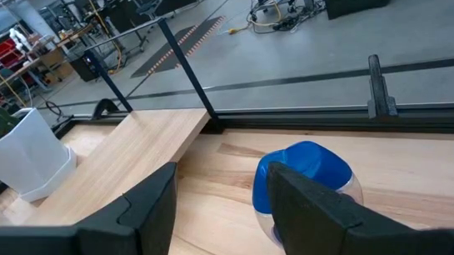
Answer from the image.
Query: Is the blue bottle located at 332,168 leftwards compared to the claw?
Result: No.
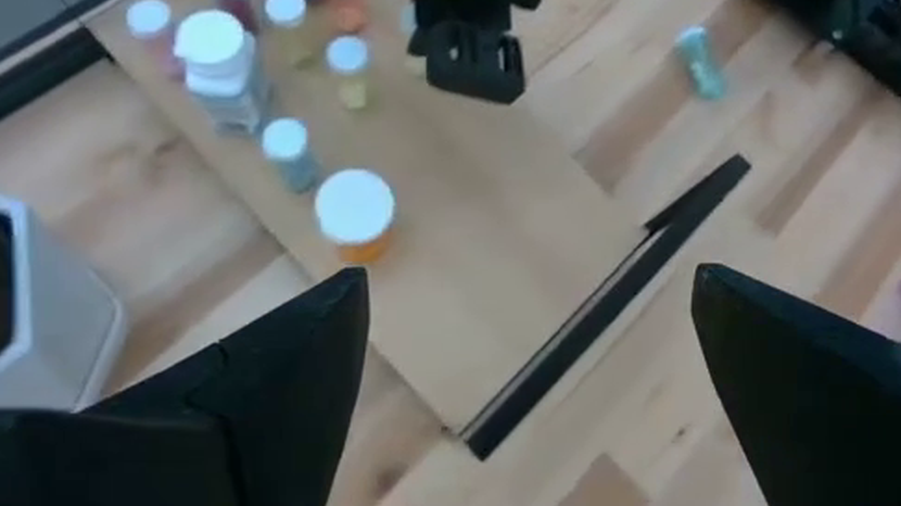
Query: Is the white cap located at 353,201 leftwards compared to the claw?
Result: Yes.
